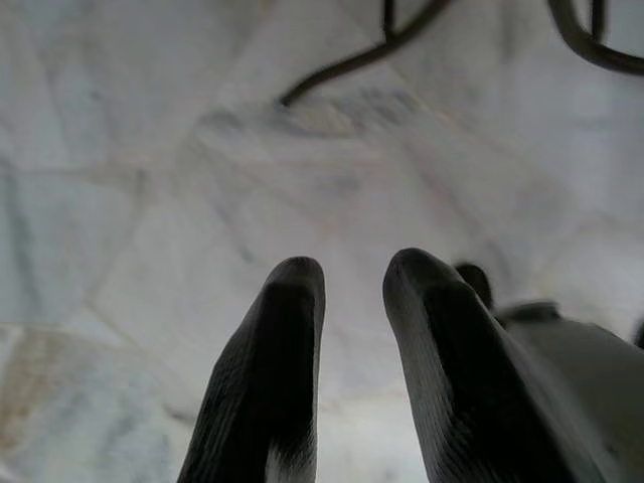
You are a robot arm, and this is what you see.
<question>The spot at 500,232 or the spot at 60,279: which one is nearer the camera?</question>
<answer>the spot at 500,232</answer>
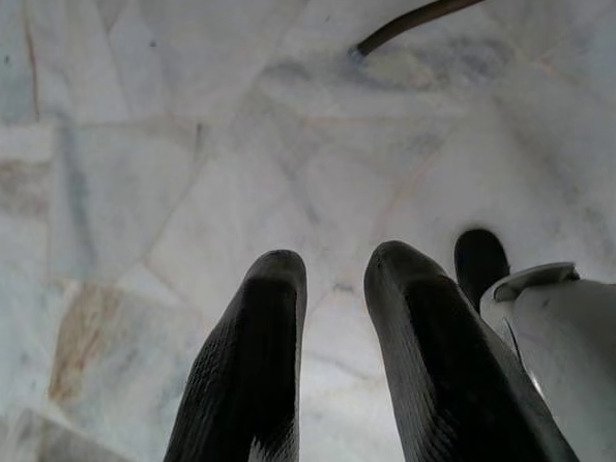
<question>The spot at 568,78 or the spot at 193,4: which one is nearer the camera?</question>
<answer>the spot at 568,78</answer>
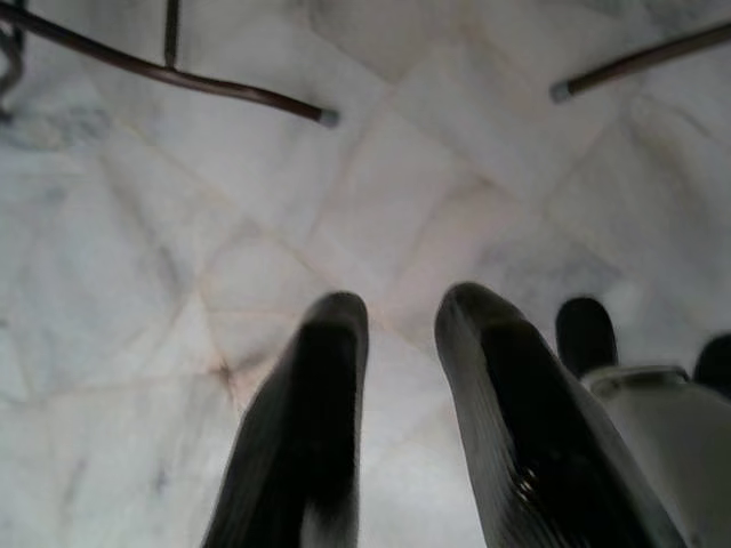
<question>The spot at 35,518 or the spot at 685,379: which one is nearer the camera?</question>
<answer>the spot at 685,379</answer>
